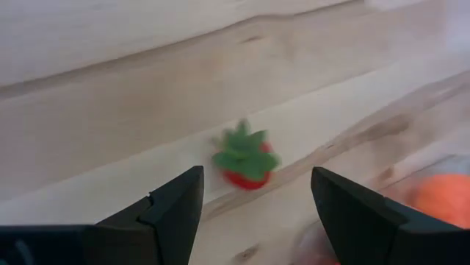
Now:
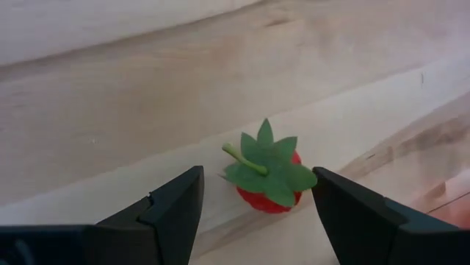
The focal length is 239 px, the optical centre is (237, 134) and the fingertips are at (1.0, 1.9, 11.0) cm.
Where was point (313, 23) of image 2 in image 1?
[282, 38]
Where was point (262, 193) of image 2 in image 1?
[241, 174]
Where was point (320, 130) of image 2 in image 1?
[289, 125]
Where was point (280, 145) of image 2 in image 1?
[252, 138]
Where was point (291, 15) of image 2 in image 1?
[265, 33]
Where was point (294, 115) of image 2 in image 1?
[267, 113]
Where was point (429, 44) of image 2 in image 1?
[377, 54]
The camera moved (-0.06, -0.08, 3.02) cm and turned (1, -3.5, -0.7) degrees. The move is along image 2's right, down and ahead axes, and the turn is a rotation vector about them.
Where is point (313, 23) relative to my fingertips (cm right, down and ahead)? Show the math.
In image 1: (282, 38)
Lens distortion: small
Without the rotation = (282, 38) rotated by (-1, 3.5, 0.7) degrees = (298, 42)
Shift in y = 42 − 23 = 19 px
Pixels from centre = 42 − 134 = -92 px
Depth = (focal length × move down − pixels from centre × move ahead) / shift = (239 × (-0.08) − (-92) × 3.02) / 19 = (-19.12 − (-277.84)) / 19 = 258.72 / 19 = 13.6 cm
Right of the camera = (x − centre x) × depth / focal length = (313 − 237) × 13.6 / 239 = 4.3 cm
Down from the camera = (y − centre y) × depth / focal length = (23 − 134) × 13.6 / 239 = -6.3 cm
From the fingertips = (right, down, depth) − fingertips = (4.3, -6.3, 13.6) − (1.0, 1.9, 11.0) = (3.3, -8.2, 2.6) cm
Between the fingers? no
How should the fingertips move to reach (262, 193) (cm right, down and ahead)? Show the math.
In image 1: (241, 174)
Lens distortion: small, but there's too little parallax to triangulate reliably
Depth ≈ 9.9 cm
Right of the camera = (x − centre x) × depth / focal length = (262 − 237) × 9.9 / 239 = 1.0 cm
Down from the camera = (y − centre y) × depth / focal length = (193 − 134) × 9.9 / 239 = 2.4 cm
From the fingertips = (right, down, depth) − fingertips = (1.0, 2.4, 9.9) − (1.0, 1.9, 11.0) = (0.0, 0.5, -1.1) cm
Between the fingers? yes
